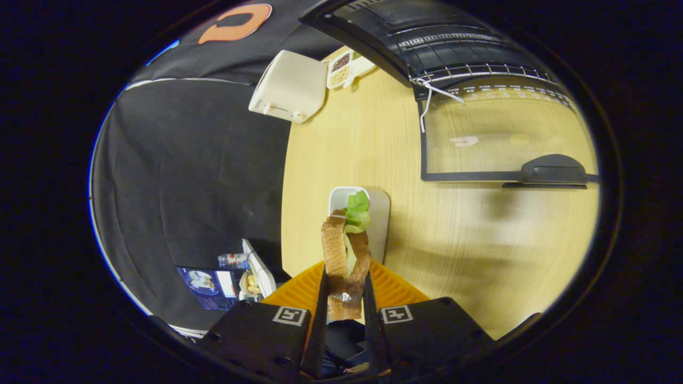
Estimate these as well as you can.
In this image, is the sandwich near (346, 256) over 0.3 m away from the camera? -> No.
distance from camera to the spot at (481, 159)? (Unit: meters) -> About 0.136 m.
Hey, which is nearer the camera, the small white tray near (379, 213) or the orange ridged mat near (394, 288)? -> The orange ridged mat.
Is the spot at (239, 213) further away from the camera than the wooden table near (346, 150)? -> Yes.
